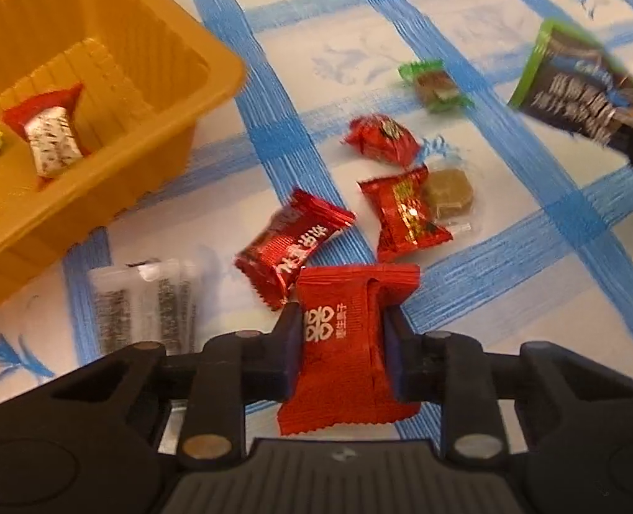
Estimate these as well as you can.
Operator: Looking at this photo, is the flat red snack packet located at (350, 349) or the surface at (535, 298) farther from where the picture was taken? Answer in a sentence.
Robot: The more distant is the surface at (535, 298).
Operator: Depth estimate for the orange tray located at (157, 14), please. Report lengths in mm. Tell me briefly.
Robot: Looks like 196 mm.
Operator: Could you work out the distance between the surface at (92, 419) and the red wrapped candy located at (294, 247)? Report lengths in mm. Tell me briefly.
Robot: Best guess: 134 mm.
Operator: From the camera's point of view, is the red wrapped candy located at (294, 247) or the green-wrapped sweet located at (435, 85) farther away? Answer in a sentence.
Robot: The green-wrapped sweet is farther.
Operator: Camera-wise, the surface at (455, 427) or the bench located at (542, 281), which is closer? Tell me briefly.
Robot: The surface at (455, 427).
